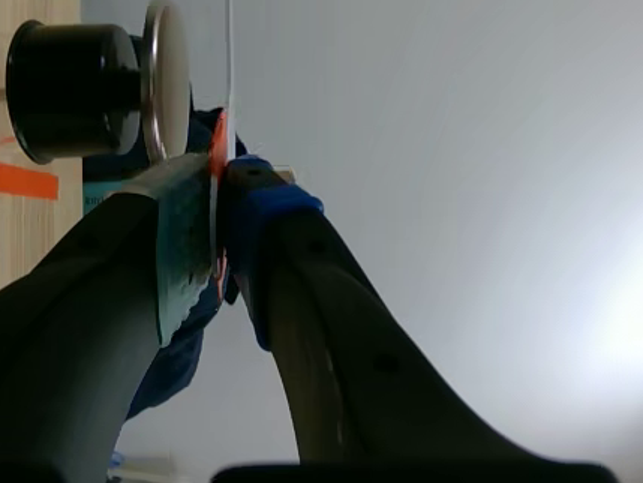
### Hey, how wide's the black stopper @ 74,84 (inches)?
1.3in.

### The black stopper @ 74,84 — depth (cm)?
14.7cm.

